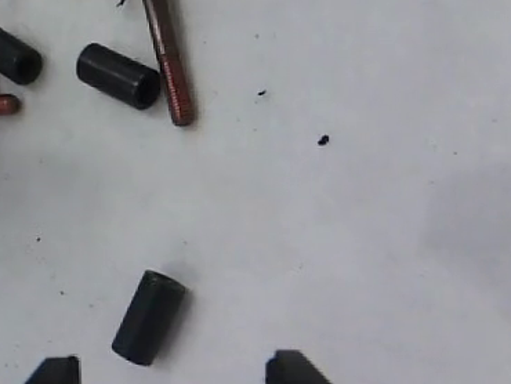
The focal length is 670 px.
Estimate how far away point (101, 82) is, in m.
0.287
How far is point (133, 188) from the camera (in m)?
0.290
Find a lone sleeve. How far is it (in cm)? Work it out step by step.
Location: (148, 318)
Edges: (131, 362), (170, 278)
Apparent size = sqrt((170 - 131)**2 + (362 - 278)**2) = 93 px
Real size ~ 3.6 cm
Distance = focal length * real size / apparent size = 670 * 3.6 / 93 = 25.9 cm
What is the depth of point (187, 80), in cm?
28.5
